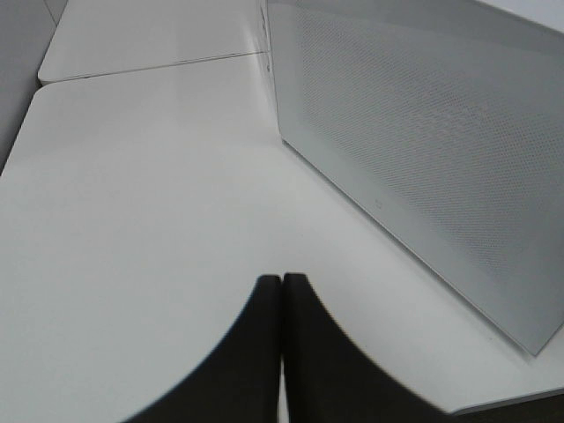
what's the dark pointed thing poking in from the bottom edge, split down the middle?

It looks like the robot's own gripper, with its two fingers close together.

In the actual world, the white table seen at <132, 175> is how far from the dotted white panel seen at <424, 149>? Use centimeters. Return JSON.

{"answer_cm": 36.6}

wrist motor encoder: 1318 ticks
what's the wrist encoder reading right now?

1318 ticks

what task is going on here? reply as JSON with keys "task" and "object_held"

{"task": "unclear", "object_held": null}

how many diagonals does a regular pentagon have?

A regular pentagon has five diagonals.

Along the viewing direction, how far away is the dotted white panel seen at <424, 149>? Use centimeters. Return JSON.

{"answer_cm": 33.6}

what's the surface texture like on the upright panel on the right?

It has a fine, even speckled or dotted texture.

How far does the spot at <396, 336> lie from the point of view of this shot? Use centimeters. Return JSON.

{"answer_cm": 38.0}

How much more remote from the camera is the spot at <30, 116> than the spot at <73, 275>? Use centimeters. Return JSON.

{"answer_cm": 20.4}

